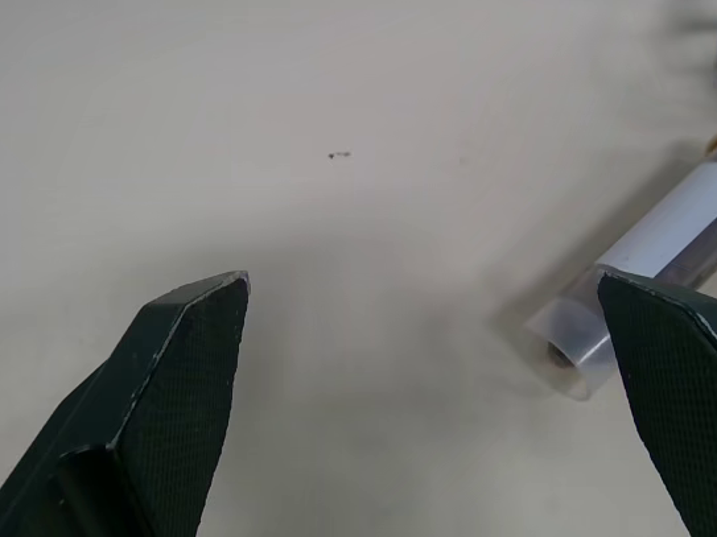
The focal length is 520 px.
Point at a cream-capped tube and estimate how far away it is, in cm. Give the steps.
Location: (687, 235)
Opposite edges: (642, 219), (701, 281)
Span in the image = √((701 − 642)² + (281 − 219)²) = 86 px
Real span ≈ 2.6 cm
Depth = focal length × real span / span in the image = 520 × 2.6 / 86 = 15.7 cm
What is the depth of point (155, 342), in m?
0.067
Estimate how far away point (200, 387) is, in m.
0.076
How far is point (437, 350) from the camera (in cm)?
16.8
